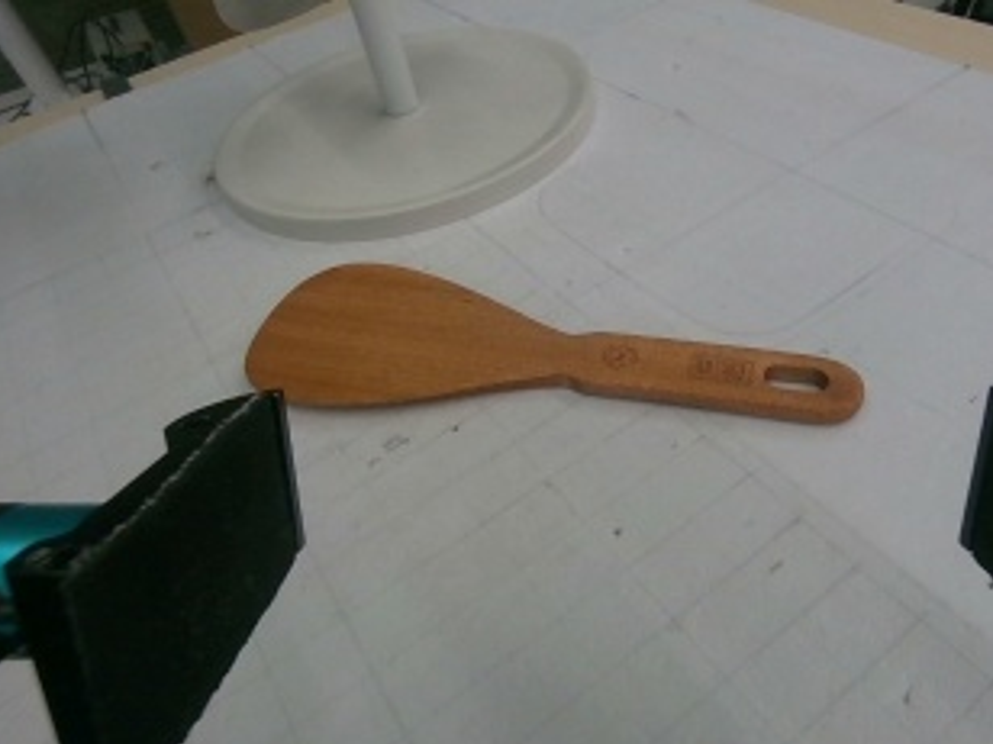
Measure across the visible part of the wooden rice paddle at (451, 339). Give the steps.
True size ~ 19.1 cm
Endpoints: (257, 333), (766, 350)
Size in pixels = sqrt((766 - 257)**2 + (350 - 333)**2) = 509 px
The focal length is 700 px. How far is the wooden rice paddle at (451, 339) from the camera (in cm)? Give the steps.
Distance = focal length * true size / size in pixels = 700 * 19.1 / 509 = 26.3 cm
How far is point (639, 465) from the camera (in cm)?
21.9
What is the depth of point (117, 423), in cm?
26.5
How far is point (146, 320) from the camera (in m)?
0.306
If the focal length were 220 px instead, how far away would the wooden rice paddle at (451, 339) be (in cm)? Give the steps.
Distance = focal length * true size / size in pixels = 220 * 19.1 / 509 = 8.3 cm
